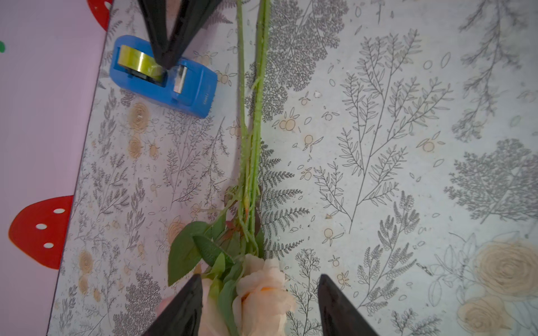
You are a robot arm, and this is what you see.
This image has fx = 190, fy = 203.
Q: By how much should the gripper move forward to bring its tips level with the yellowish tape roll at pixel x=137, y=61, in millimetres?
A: 148 millimetres or so.
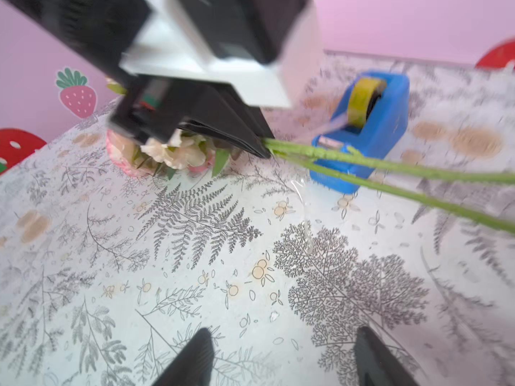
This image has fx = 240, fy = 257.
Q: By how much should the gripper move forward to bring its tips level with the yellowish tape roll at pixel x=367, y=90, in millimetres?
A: 170 millimetres or so.
